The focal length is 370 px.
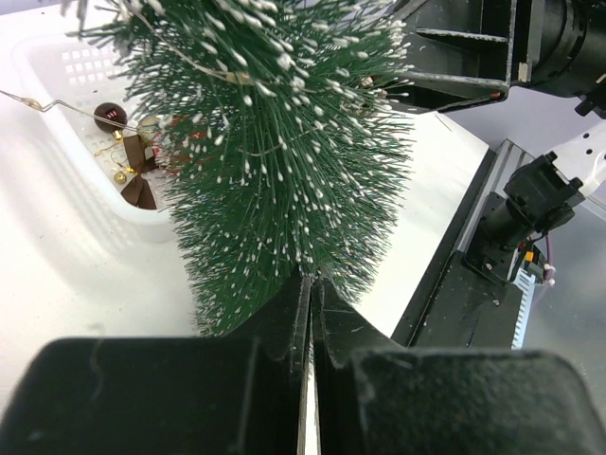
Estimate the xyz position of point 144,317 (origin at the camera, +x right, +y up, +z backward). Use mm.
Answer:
(-159, -87, -359)

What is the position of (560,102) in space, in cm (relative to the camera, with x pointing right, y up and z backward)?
(48.4, 24.0, -70.2)

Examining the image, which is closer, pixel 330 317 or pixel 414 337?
pixel 330 317

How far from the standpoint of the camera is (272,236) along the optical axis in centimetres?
15.2

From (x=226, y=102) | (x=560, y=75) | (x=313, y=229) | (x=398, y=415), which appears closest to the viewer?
(x=398, y=415)

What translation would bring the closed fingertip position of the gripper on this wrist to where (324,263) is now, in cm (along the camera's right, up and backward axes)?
(0.6, 0.4, -1.1)

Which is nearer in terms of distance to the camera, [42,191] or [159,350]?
[159,350]

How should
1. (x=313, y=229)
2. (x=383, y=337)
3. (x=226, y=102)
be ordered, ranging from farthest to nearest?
(x=313, y=229)
(x=226, y=102)
(x=383, y=337)

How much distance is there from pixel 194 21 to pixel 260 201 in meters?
0.065

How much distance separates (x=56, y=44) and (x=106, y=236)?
0.210 meters

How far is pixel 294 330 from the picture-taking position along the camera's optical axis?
0.084 m

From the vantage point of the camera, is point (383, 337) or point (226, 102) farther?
point (226, 102)

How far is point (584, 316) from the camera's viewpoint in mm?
555

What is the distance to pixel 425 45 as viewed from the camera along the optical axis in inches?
7.01

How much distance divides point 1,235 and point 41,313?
0.312 feet

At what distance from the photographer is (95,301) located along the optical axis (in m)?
0.351

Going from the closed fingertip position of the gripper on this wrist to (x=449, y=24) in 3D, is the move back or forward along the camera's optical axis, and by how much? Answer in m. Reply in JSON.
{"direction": "forward", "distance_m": 0.034}

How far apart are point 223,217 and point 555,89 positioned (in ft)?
0.820

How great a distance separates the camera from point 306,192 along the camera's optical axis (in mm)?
139

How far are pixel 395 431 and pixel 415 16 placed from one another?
0.191 meters

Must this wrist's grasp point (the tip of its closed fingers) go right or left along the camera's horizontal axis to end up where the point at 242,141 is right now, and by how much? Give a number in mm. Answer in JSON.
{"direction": "left", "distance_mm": 24}

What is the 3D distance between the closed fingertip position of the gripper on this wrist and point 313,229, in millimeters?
19

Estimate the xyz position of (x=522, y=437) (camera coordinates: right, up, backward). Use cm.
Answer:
(1.7, -1.6, -2.9)

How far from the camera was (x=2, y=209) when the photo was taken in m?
0.372

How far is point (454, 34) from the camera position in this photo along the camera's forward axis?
17.7 cm

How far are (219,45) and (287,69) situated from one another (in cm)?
2.1

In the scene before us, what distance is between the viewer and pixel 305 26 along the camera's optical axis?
11.4cm
